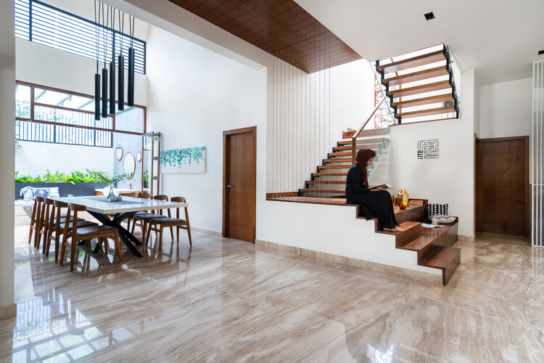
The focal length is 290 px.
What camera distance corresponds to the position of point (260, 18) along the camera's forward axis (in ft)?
13.5

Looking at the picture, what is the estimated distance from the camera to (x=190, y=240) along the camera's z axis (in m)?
5.05

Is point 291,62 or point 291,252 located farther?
point 291,62

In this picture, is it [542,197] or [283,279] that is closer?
[283,279]

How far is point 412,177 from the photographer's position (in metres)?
6.19

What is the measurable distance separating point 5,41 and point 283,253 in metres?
4.10

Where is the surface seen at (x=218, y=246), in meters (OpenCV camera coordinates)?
(-0.95, 1.16, 5.14)

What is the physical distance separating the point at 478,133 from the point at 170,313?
6723 millimetres

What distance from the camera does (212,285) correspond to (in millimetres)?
3199

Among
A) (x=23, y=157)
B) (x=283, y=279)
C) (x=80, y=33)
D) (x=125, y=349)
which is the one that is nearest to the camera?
(x=125, y=349)

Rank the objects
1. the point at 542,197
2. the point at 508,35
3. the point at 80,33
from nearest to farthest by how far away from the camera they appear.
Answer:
the point at 508,35, the point at 542,197, the point at 80,33

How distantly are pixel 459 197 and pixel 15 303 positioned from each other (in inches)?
264

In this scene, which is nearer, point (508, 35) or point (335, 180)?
point (508, 35)

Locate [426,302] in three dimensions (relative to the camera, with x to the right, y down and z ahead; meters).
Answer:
(1.49, 1.17, 2.79)

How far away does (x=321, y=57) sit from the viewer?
17.9 feet

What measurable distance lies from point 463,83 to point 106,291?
680cm

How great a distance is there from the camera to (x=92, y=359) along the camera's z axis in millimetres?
1862

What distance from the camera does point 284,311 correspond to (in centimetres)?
259

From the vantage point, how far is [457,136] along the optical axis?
18.5 ft

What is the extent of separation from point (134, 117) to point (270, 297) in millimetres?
7424

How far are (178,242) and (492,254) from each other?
526 cm

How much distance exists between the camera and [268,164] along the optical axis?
5.28 metres

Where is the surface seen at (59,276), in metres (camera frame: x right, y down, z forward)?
(-2.52, 1.13, 3.43)
